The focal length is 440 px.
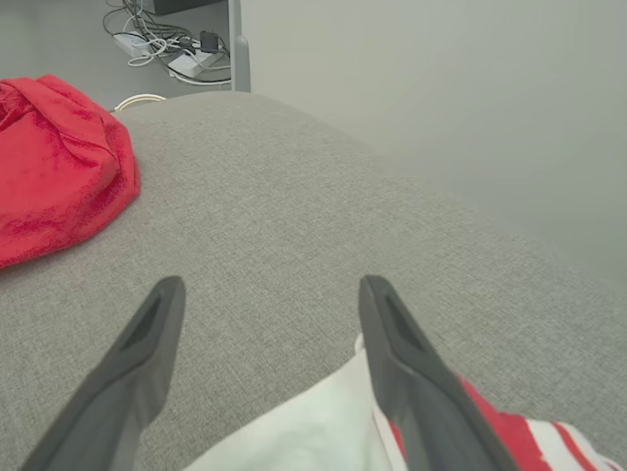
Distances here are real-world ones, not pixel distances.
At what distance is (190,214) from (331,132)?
0.18 m

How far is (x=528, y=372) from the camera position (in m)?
0.21

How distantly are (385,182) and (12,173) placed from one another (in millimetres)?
251

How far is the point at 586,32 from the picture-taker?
0.49 meters

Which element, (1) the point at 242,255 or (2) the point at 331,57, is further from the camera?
(2) the point at 331,57

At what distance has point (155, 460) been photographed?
15.8 cm

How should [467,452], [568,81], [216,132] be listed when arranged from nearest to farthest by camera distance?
[467,452], [216,132], [568,81]

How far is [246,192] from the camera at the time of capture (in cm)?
30.5

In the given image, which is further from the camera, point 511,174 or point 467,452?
point 511,174

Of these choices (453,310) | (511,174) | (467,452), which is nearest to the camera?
(467,452)

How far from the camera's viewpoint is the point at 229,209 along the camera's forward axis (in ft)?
0.94

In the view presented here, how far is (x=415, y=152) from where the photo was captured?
0.72 meters

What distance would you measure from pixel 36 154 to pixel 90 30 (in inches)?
70.38

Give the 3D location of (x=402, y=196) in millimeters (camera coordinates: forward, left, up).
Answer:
(324, -62, 28)

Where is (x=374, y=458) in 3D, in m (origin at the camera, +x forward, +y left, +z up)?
(0.163, -0.022, -0.081)

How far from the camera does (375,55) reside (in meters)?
0.71

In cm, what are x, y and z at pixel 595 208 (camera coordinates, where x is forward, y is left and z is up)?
(55.3, -32.7, 3.2)

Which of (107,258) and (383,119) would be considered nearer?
(107,258)

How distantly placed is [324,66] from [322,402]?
0.73m

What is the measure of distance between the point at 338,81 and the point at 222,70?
785 millimetres

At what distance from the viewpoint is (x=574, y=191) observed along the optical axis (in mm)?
564

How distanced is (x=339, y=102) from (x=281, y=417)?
71.2 centimetres

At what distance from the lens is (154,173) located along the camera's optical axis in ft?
1.04
